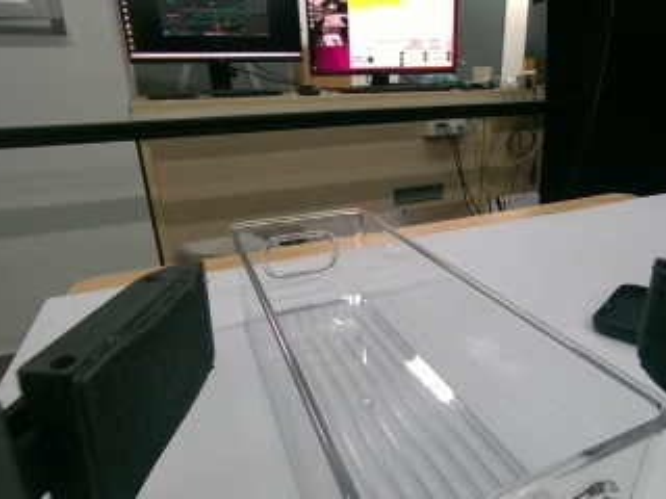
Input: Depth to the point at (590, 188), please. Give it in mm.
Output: The depth is 1480mm.
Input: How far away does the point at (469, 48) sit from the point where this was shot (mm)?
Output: I'd say 3605mm.
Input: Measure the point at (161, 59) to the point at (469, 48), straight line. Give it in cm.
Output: Somewhere around 279.8cm.
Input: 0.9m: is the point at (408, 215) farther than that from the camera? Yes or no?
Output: Yes.
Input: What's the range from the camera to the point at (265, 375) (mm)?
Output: It's about 255mm away.
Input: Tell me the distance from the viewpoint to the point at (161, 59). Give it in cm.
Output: Its depth is about 163.4cm.
